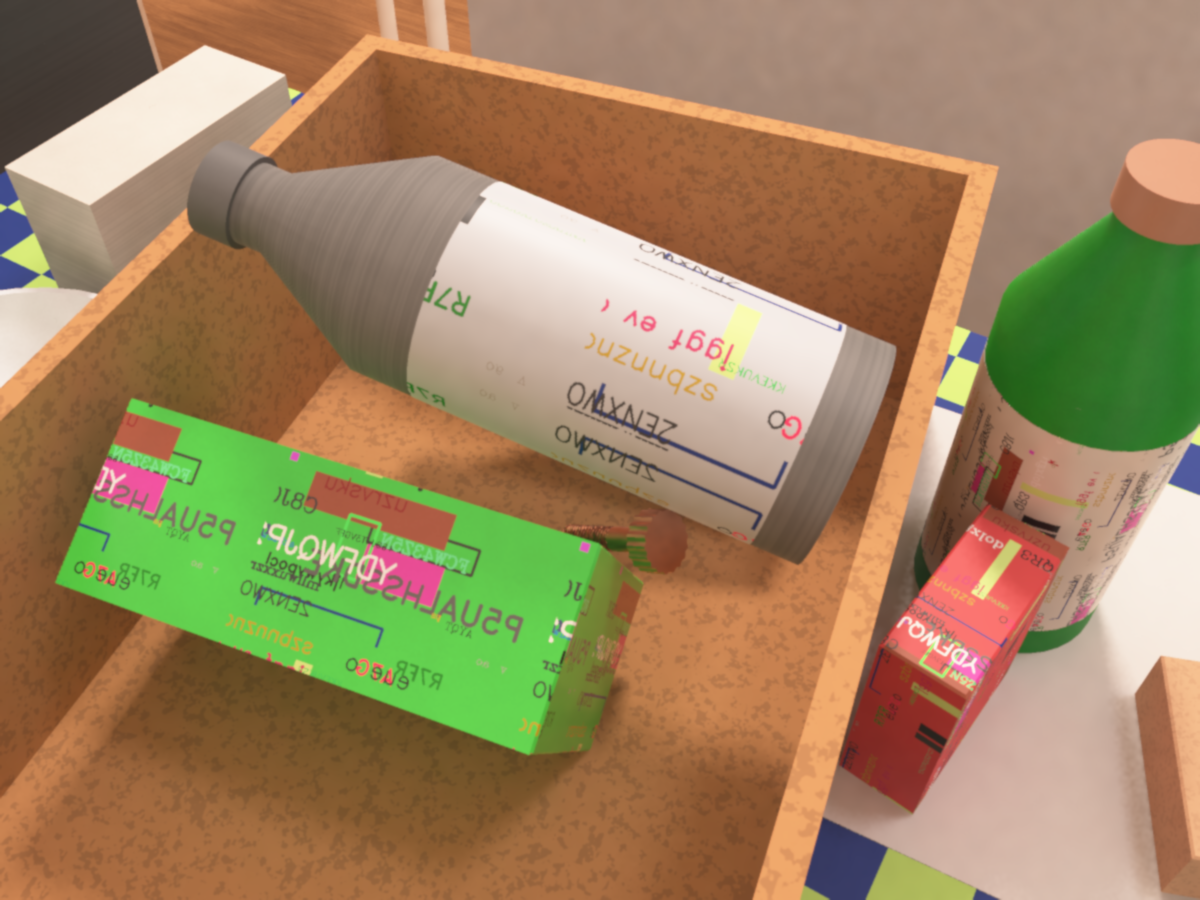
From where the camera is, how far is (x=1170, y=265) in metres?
0.32

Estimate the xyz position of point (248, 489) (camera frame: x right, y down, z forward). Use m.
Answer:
(-0.105, 0.012, 0.346)

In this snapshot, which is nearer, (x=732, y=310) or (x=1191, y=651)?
(x=732, y=310)

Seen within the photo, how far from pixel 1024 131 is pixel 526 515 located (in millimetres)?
503

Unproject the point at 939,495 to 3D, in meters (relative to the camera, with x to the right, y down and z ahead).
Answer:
(0.121, 0.016, 0.416)

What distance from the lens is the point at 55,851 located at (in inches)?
14.59

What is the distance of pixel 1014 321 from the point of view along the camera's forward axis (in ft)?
1.14

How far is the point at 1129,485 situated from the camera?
35.4 cm

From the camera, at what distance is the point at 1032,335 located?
0.34 metres

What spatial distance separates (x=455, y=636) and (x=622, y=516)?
0.15m

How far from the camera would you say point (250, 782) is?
38.7 cm

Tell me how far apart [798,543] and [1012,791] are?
14.0cm

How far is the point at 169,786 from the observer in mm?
386

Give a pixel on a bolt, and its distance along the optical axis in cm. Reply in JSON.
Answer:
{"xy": [642, 539], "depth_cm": 33.7}

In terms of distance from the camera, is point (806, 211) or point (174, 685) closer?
point (174, 685)

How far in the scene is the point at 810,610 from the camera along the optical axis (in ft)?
1.42

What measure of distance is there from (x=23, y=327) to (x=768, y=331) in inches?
13.97

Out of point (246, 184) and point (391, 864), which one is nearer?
point (246, 184)
